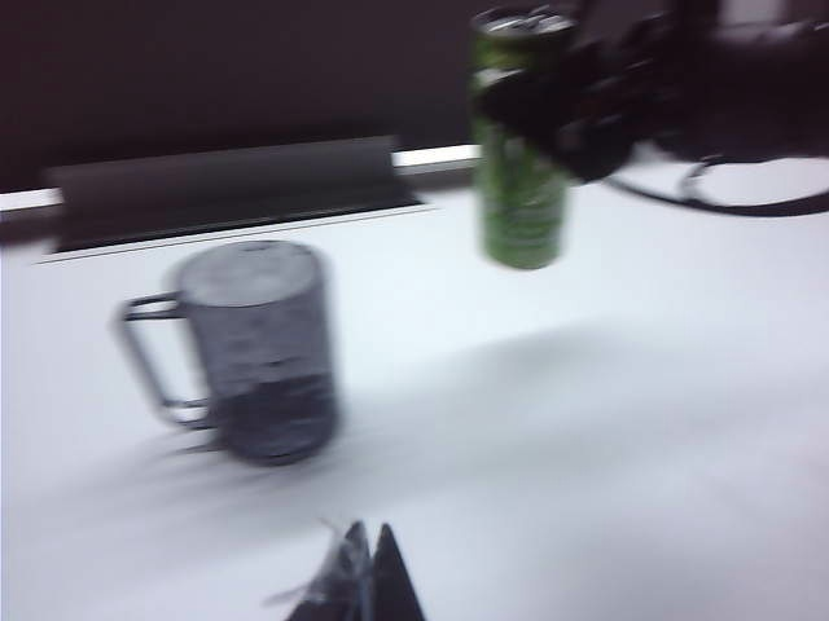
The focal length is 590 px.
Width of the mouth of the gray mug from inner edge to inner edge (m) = 0.070
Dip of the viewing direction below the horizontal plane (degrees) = 31
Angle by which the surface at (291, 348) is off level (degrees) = 88
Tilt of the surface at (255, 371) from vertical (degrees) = 2
